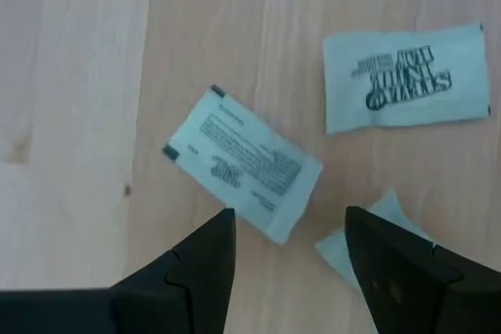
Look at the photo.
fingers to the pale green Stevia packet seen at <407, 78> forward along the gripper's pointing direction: 1 inch.
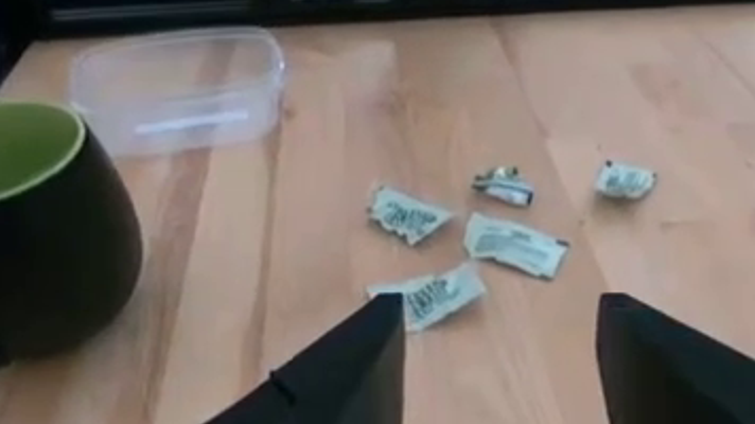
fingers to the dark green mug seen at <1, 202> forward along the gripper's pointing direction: 6 inches.
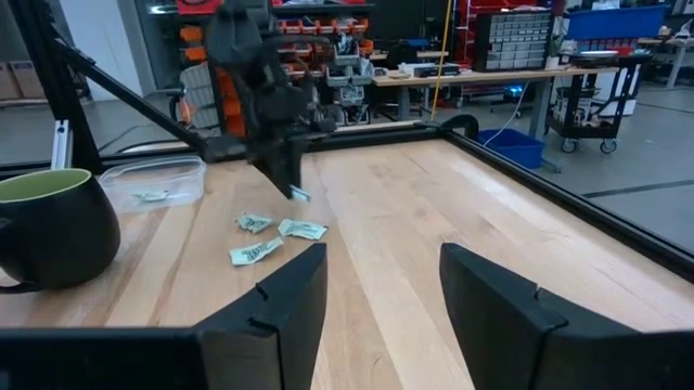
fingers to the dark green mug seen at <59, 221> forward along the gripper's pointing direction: 8 inches.
